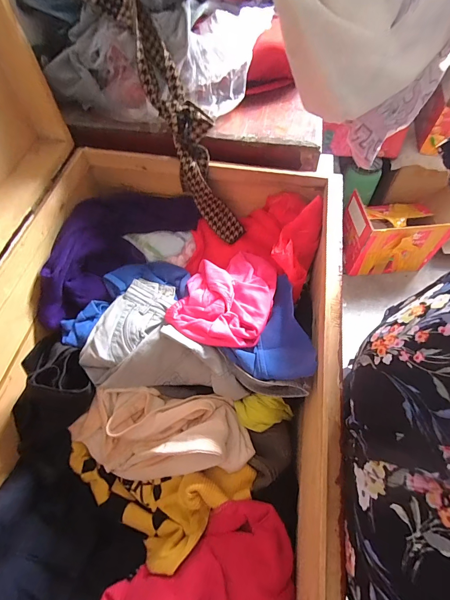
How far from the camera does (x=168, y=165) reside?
1.676ft

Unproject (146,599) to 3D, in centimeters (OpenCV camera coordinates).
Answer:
(-9.6, 36.5, 36.6)

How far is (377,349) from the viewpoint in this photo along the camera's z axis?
0.817 feet

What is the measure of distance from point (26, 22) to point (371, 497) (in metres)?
0.782

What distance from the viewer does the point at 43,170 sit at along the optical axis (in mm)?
510

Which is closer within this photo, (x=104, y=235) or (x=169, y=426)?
(x=169, y=426)

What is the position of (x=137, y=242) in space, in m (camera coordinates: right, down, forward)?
(-0.161, -0.106, 0.555)

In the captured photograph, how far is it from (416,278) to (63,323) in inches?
68.79

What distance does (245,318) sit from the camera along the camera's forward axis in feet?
1.424

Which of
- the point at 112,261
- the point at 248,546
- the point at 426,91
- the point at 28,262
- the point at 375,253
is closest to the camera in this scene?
the point at 426,91

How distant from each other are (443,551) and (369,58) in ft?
1.115

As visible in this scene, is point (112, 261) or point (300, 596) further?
point (112, 261)

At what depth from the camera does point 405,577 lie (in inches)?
7.19

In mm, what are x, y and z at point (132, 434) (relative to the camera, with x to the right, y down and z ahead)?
(-143, 208, 466)

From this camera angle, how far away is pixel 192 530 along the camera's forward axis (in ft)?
1.390

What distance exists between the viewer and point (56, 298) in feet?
1.574

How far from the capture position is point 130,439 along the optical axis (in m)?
0.473

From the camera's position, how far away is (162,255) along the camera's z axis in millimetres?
550

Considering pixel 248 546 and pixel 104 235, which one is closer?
pixel 248 546

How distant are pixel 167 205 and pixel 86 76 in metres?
0.246

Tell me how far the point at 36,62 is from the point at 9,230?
244mm

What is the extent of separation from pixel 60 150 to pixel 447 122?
5.240 ft

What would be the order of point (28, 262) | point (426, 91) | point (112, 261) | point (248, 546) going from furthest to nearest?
point (112, 261) > point (28, 262) > point (248, 546) > point (426, 91)
